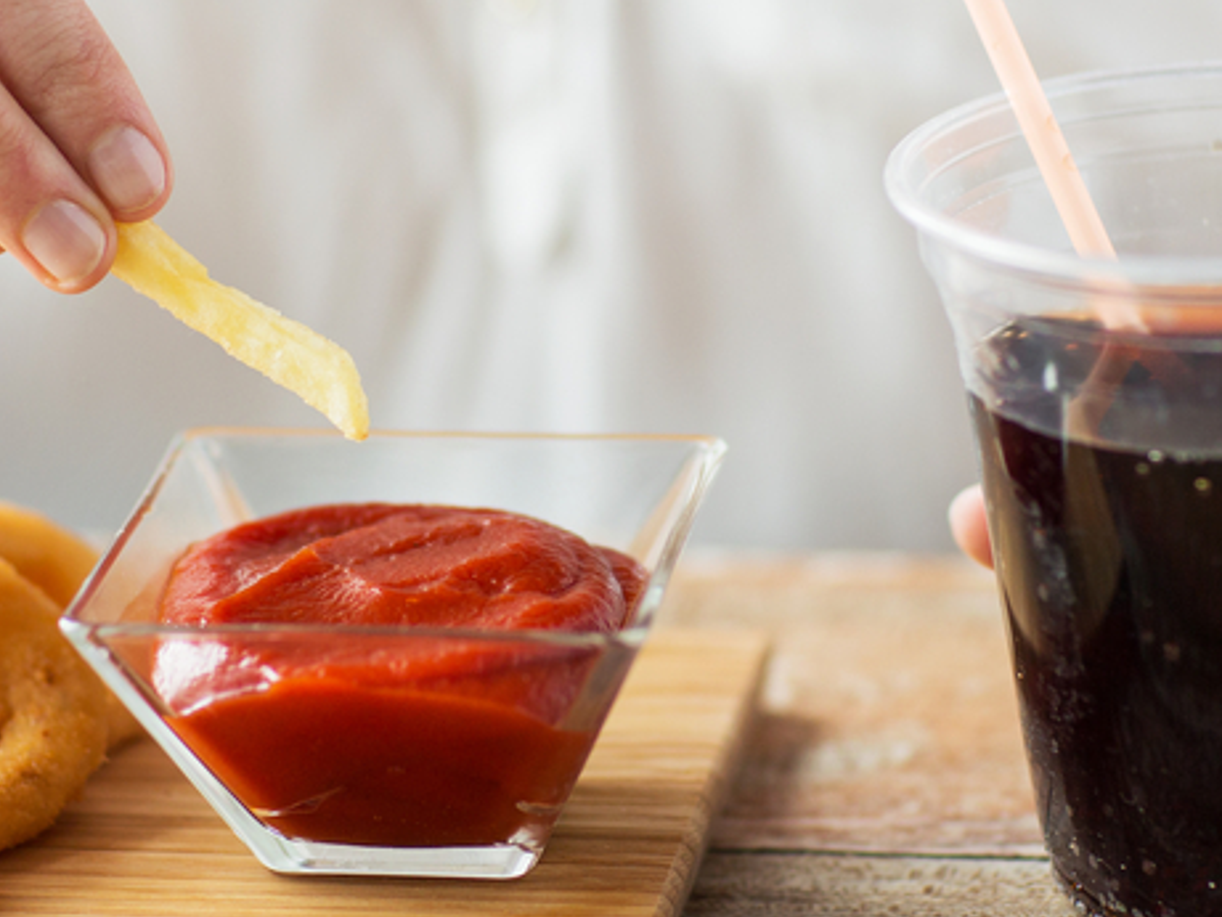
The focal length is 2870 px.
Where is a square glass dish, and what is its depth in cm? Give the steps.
Location: (385, 693)
Edge pixels: (125, 703), (666, 581)
Span in pixels = sqrt((666 - 125)^2 + (703 - 581)^2) = 555 px
True span ≈ 7.8 cm
Distance from the camera = focal length * true span / span in pixels = 2870 * 7.8 / 555 = 40.3 cm
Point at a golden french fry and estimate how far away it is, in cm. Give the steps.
Location: (242, 327)
Edge pixels: (117, 237), (369, 414)
Span in pixels = sqrt((369 - 117)^2 + (414 - 237)^2) = 308 px
True span ≈ 4.4 cm
Distance from the camera = focal length * true span / span in pixels = 2870 * 4.4 / 308 = 41.0 cm
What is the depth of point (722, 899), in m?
0.42
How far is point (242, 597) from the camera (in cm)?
40.4
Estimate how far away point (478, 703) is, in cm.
38.5
